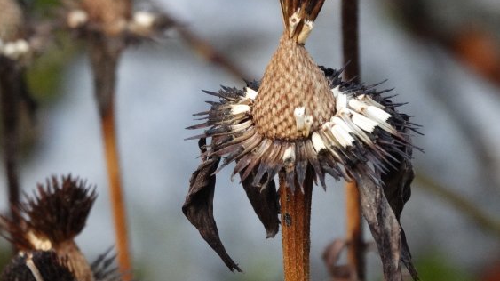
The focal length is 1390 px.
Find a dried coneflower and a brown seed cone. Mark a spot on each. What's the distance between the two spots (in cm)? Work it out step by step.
Dried coneflower: pixel (112, 23), depth ≈ 30.0 cm
Brown seed cone: pixel (291, 93), depth ≈ 21.0 cm
Difference across the image ≈ 3.4 cm
Depth difference = 30.0 - 21.0 = 9.0 cm
Straight-line distance = sqrt(difference across the image^2 + depth difference^2) = sqrt(3.4^2 + 9.0^2) = 9.6 cm
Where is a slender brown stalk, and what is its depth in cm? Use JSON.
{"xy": [116, 188], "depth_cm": 29.5}
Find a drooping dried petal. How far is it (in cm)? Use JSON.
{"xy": [205, 205], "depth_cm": 21.8}
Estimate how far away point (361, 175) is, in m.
0.21
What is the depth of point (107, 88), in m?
0.29
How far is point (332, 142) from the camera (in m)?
0.21
